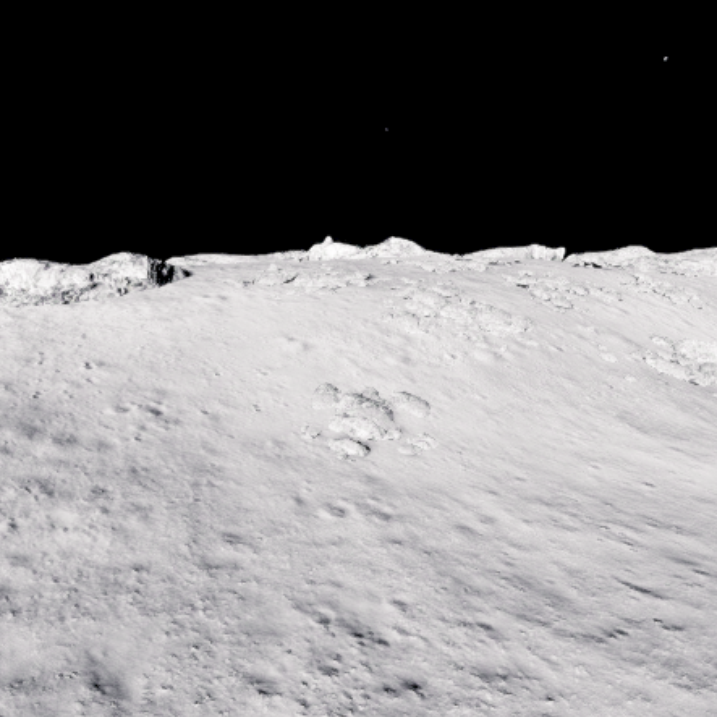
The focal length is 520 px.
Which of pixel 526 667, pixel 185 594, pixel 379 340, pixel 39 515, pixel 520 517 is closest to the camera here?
pixel 526 667

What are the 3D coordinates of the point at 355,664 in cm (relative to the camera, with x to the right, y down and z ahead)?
(-5, 500, 847)

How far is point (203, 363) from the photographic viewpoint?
870 inches

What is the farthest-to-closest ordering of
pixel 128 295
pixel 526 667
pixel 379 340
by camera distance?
1. pixel 128 295
2. pixel 379 340
3. pixel 526 667

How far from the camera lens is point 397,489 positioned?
14.6m

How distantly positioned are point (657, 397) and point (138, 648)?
22335 mm

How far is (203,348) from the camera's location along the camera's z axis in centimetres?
2358

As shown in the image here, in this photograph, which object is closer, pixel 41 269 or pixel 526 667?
pixel 526 667

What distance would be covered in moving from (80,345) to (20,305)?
8532mm

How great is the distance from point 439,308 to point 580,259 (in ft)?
74.7

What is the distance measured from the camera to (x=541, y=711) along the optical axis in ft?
25.7

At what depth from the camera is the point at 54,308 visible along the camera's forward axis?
2864 centimetres

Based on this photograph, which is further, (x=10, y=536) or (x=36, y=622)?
(x=10, y=536)

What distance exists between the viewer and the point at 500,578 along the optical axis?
1110cm

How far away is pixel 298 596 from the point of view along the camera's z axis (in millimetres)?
10051

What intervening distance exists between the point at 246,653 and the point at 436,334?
19.9 m

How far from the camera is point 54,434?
1547cm

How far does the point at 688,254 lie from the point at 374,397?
5856 centimetres

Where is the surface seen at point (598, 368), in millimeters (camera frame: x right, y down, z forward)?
(11522, 471, 24762)

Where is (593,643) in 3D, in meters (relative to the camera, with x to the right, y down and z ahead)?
(4.26, 5.16, 9.34)

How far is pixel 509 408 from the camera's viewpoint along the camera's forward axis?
20.5 metres

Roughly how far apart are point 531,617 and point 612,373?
1753 centimetres

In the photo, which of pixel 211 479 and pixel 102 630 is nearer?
pixel 102 630
